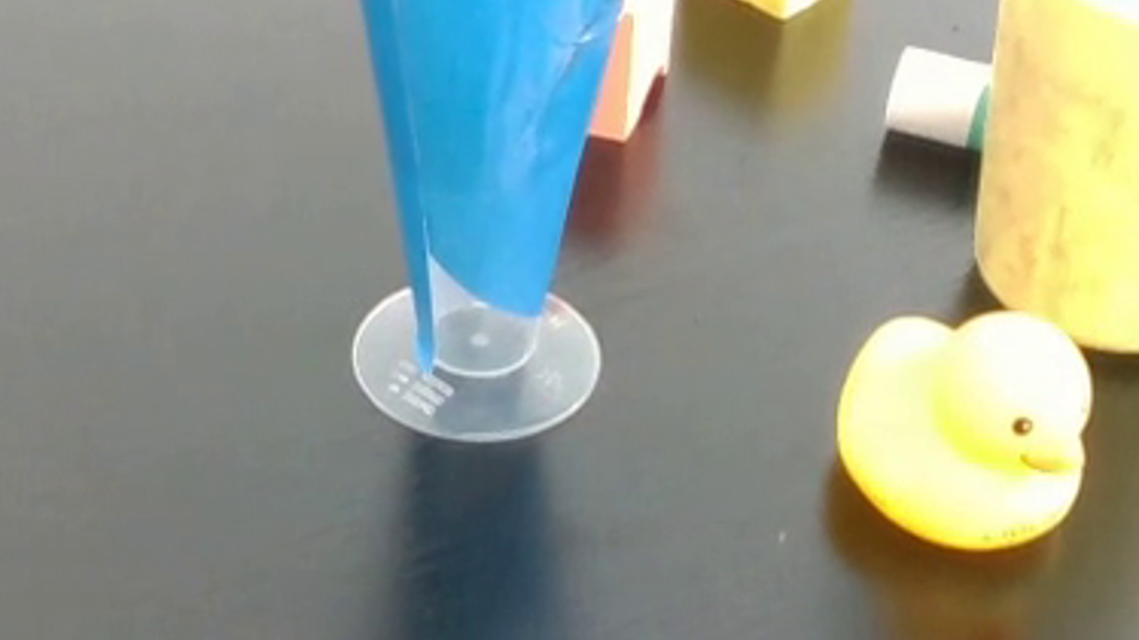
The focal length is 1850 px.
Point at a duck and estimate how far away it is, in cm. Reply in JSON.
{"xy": [963, 419], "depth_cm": 35.4}
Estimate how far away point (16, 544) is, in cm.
35.0
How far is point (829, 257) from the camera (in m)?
0.45
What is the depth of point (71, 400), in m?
0.38
